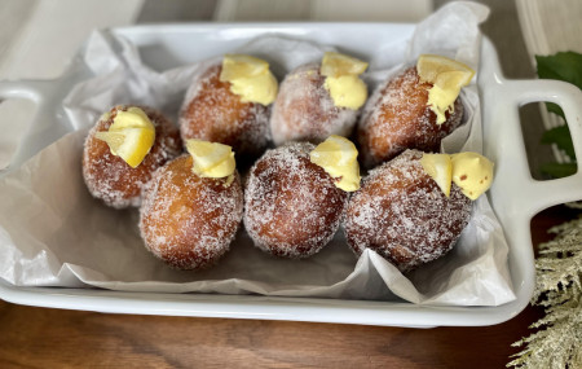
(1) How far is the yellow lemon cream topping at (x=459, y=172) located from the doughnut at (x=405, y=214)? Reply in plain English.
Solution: The segment joining the yellow lemon cream topping at (x=459, y=172) and the doughnut at (x=405, y=214) has a length of 4.0 cm.
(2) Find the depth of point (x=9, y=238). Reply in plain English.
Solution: The range from the camera to point (x=9, y=238) is 46.2 cm.
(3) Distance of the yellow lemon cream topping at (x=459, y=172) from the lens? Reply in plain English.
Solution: The z-distance from the camera to the yellow lemon cream topping at (x=459, y=172) is 45.9 cm.
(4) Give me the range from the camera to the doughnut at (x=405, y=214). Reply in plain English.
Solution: From the viewpoint of this photo, the doughnut at (x=405, y=214) is 46.4 cm away.
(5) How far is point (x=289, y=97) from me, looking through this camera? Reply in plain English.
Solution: The range from the camera to point (x=289, y=97) is 52.9 cm.
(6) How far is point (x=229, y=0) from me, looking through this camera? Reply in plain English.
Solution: The depth of point (x=229, y=0) is 69.3 cm.
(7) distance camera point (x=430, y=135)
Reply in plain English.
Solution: From the viewpoint of this photo, point (x=430, y=135) is 50.0 cm away.
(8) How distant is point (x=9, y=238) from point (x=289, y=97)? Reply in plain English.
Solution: As the crow flies, point (x=289, y=97) to point (x=9, y=238) is 20.1 cm.
